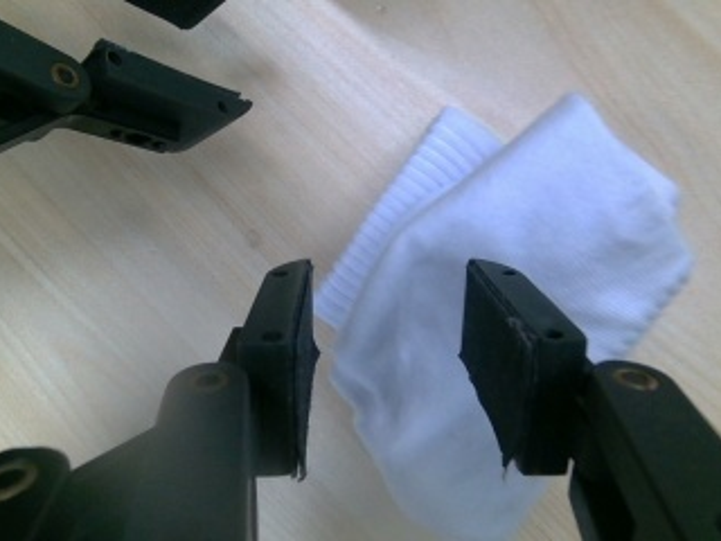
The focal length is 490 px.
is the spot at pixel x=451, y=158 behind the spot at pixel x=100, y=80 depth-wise yep
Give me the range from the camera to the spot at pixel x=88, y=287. 0.173 metres
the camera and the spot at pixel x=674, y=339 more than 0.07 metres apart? yep
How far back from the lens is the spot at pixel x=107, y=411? 0.175 metres
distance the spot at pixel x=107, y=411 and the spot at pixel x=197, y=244 0.070 metres
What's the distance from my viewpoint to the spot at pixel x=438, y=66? 0.156 metres
